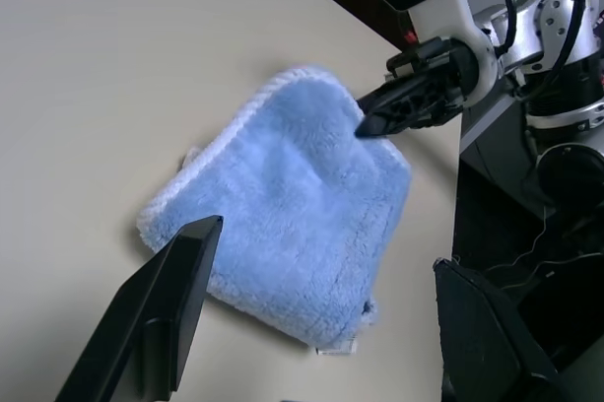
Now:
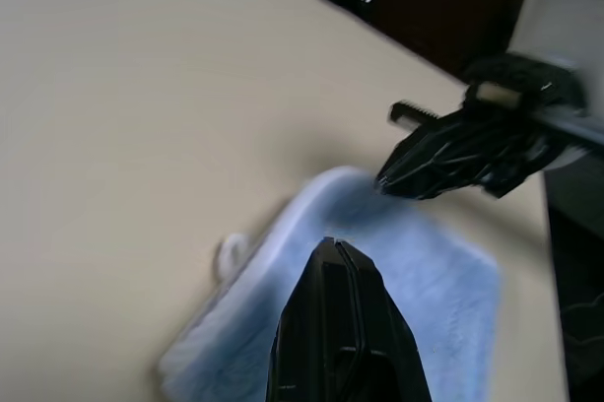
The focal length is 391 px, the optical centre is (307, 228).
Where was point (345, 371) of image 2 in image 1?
on the gripper
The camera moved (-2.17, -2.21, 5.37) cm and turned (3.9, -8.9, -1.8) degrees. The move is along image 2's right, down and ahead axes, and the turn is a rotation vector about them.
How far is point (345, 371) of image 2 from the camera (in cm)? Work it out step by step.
Match in image 1: it moves with the camera, so can't triangulate
Depth by eye ≈ 8.0 cm
